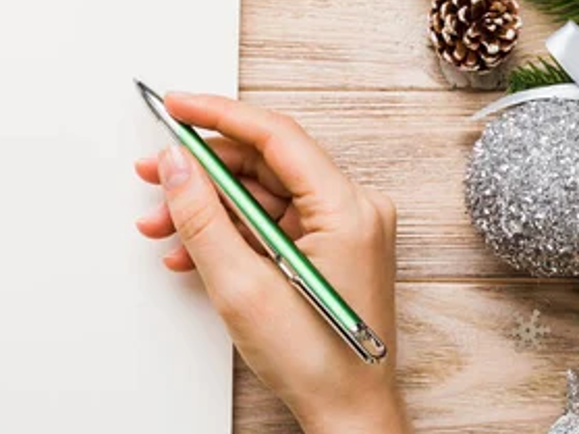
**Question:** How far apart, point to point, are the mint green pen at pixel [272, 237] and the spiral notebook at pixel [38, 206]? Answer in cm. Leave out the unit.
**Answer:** 10.2

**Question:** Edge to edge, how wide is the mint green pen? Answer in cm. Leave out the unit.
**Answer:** 0.9

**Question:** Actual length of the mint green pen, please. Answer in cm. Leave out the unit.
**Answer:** 13.7

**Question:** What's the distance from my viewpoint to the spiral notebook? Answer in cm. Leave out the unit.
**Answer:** 67.6

